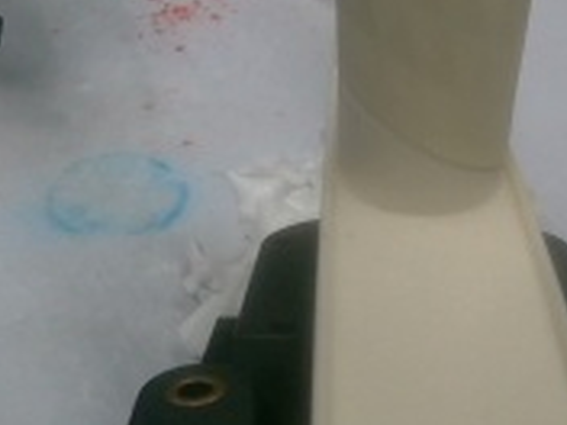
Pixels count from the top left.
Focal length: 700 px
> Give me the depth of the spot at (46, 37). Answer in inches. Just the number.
13.0
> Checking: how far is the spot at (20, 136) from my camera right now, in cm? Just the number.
27.8
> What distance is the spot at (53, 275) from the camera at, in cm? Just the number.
22.7
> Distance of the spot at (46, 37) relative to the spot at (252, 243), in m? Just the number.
0.161
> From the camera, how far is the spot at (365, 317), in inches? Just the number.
3.2
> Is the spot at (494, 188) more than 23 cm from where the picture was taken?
no
